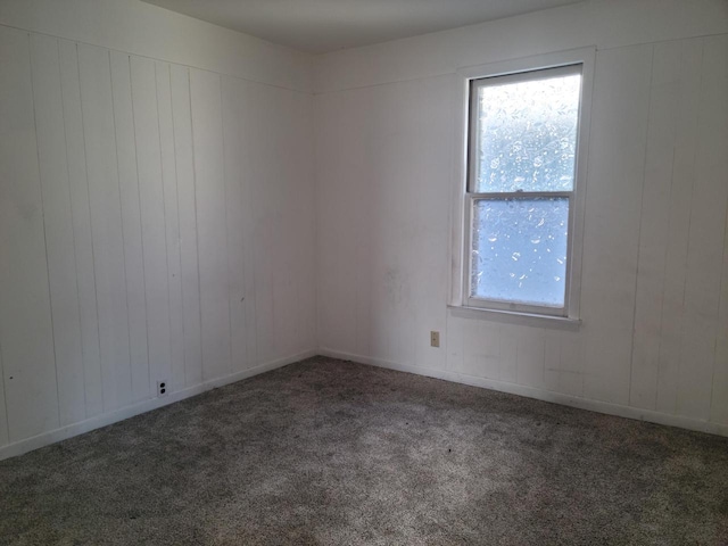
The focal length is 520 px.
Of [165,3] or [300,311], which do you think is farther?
[300,311]

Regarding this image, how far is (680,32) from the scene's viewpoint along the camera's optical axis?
2.85 metres

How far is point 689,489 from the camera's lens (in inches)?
92.8

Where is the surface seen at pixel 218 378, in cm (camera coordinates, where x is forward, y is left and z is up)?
(371, 103, -75)

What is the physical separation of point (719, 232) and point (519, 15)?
1.78 metres

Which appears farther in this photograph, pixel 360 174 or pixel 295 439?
pixel 360 174

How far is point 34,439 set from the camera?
9.05 feet

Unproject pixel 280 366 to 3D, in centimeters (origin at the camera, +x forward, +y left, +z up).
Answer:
(416, 67, -75)

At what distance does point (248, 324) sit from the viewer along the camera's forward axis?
3.90 m

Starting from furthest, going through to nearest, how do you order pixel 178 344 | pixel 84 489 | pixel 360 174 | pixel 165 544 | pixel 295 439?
pixel 360 174 → pixel 178 344 → pixel 295 439 → pixel 84 489 → pixel 165 544

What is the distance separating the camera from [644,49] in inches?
116

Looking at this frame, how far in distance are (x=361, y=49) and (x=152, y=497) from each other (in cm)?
334

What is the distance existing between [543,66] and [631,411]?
2196 mm

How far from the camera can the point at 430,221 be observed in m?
3.83

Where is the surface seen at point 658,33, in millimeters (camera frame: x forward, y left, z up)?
(2906, -1643, 1338)

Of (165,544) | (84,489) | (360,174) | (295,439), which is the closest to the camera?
(165,544)

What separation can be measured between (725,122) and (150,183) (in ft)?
10.7

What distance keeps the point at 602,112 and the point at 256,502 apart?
284 centimetres

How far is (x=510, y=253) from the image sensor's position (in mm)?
3525

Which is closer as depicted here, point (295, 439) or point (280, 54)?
point (295, 439)

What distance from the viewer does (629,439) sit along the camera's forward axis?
2.87 metres

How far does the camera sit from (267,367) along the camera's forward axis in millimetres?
4062

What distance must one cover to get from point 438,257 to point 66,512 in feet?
8.76
